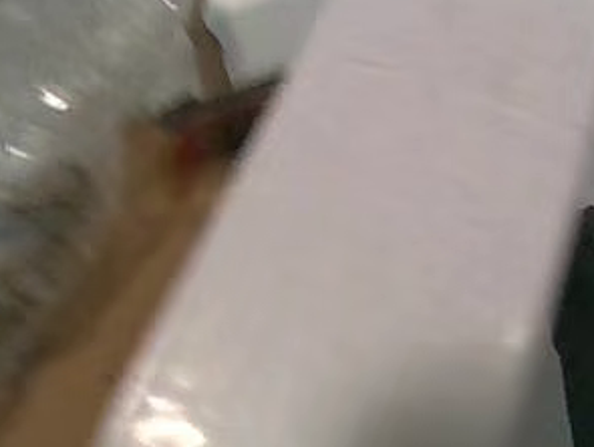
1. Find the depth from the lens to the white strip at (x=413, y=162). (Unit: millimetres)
About 63 mm from the camera.
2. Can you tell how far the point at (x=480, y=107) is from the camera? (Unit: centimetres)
The depth is 6.4 cm.
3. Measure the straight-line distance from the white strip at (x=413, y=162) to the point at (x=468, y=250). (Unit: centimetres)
I get 0.8 cm.
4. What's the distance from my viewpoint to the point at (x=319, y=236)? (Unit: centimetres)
6.3 cm.
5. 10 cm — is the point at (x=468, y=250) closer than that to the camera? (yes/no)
Yes.
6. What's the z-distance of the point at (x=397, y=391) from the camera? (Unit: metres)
That's 0.064 m.
